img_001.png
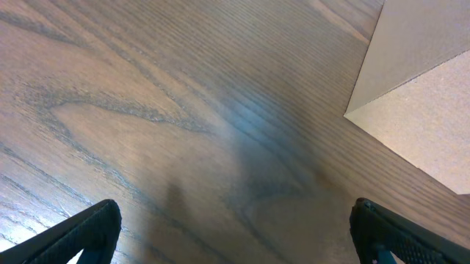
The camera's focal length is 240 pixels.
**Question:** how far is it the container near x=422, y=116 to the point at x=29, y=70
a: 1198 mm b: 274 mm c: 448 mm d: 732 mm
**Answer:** b: 274 mm

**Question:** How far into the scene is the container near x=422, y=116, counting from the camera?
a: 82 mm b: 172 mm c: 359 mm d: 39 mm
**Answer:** b: 172 mm

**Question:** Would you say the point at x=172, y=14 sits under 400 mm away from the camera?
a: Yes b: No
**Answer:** a: Yes

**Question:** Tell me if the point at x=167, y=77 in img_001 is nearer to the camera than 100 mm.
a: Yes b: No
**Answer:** b: No

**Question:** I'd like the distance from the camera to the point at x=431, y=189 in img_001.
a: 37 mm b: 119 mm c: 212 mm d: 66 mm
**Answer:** c: 212 mm

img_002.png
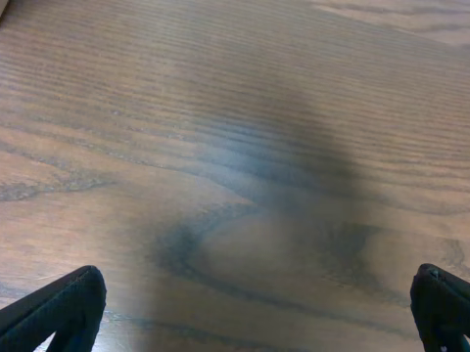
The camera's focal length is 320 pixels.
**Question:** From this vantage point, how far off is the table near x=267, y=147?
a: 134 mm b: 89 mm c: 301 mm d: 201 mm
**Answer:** d: 201 mm

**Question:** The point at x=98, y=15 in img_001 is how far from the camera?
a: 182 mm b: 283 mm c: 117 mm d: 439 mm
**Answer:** a: 182 mm

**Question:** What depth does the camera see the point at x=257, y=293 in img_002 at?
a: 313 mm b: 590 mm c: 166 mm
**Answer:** c: 166 mm

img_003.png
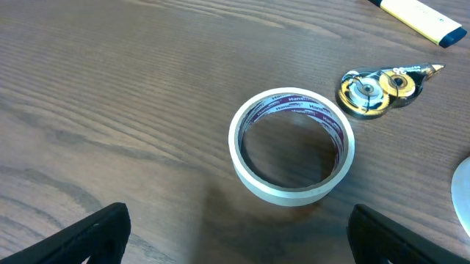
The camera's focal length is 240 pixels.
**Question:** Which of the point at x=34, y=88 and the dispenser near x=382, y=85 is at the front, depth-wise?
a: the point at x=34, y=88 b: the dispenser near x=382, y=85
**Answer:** b: the dispenser near x=382, y=85

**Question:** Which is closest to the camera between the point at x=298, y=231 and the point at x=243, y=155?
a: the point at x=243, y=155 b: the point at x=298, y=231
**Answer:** b: the point at x=298, y=231

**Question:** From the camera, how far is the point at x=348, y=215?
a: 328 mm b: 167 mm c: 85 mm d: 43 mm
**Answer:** b: 167 mm

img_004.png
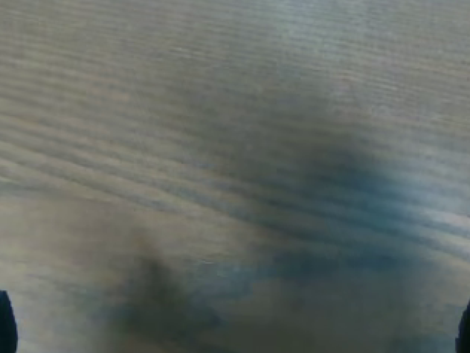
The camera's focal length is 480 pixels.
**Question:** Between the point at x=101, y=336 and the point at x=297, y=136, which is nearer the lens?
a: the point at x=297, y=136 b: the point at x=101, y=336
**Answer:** b: the point at x=101, y=336

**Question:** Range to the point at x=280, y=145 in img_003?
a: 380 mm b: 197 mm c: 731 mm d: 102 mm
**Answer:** b: 197 mm

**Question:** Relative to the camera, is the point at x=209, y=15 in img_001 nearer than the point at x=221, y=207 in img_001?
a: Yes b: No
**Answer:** b: No

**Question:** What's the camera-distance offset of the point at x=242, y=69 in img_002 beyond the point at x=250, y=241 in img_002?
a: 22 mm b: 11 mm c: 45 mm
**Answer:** c: 45 mm

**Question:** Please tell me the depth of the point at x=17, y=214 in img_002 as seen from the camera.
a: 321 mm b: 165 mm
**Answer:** b: 165 mm

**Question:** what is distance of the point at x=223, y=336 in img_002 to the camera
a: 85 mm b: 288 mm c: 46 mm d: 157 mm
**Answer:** d: 157 mm

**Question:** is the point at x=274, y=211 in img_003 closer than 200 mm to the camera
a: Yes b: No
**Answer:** a: Yes

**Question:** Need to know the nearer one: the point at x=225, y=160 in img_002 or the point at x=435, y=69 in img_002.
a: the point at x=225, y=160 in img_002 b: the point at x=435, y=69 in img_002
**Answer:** a: the point at x=225, y=160 in img_002

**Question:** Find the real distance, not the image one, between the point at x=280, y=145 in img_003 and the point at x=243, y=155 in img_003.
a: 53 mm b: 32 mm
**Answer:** b: 32 mm

